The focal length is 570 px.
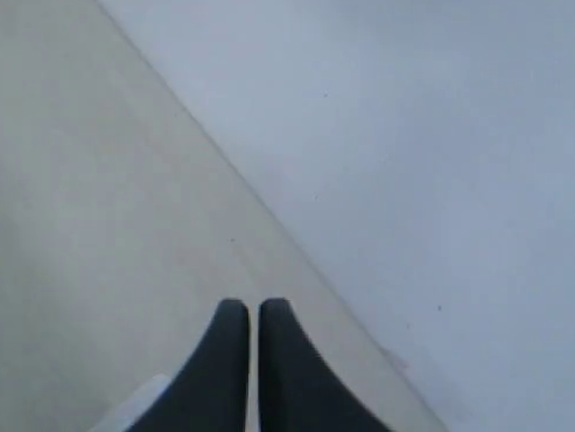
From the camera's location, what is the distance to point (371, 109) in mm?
394

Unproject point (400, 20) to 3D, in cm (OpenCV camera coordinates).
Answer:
(7.2, -12.4, 36.3)

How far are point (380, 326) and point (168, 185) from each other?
0.19 meters

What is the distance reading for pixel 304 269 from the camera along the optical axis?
45.5 cm

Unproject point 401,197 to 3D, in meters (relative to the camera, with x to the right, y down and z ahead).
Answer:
(0.078, -0.013, 0.399)

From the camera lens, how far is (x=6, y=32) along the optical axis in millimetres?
437

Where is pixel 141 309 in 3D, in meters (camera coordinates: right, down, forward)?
(-0.091, 0.058, 0.358)

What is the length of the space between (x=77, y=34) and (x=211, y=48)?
120mm

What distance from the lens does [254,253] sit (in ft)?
1.43

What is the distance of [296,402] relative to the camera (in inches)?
3.20

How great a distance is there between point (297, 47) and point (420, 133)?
0.11m

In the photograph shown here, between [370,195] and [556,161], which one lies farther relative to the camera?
[370,195]

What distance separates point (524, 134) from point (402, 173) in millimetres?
82

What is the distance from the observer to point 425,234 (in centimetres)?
39.6

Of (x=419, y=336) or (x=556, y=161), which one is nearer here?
(x=556, y=161)

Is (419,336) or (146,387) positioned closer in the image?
(146,387)

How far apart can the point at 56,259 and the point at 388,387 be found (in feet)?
0.81

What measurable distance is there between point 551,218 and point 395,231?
0.336 ft

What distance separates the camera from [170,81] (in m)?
0.50

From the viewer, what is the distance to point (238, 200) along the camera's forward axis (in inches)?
18.16

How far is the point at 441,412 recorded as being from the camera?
1.437ft
